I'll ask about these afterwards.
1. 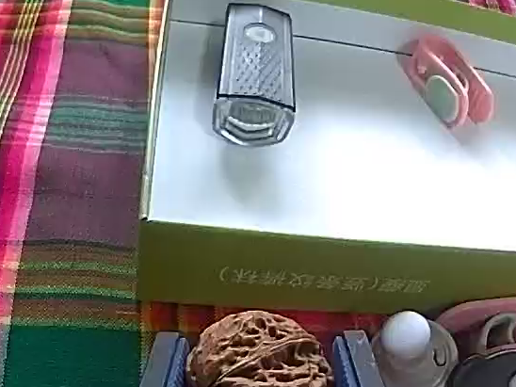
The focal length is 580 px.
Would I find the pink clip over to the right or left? right
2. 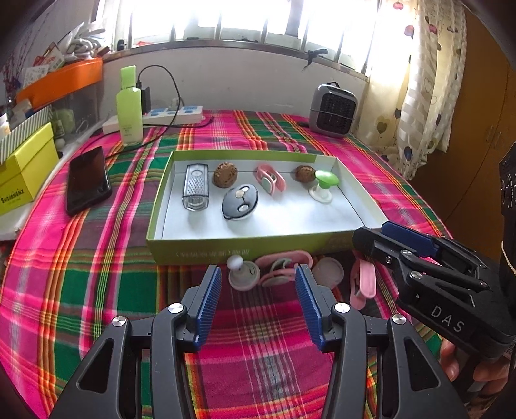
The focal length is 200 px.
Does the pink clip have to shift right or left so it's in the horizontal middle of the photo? left
